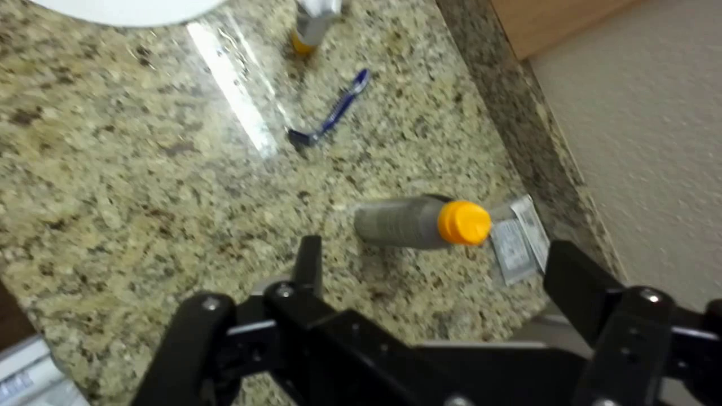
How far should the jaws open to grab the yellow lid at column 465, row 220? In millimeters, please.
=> ~41 millimeters
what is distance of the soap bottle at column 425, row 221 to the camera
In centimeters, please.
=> ~35.1 centimeters
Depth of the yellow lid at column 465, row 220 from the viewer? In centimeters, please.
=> ~31.4 centimeters
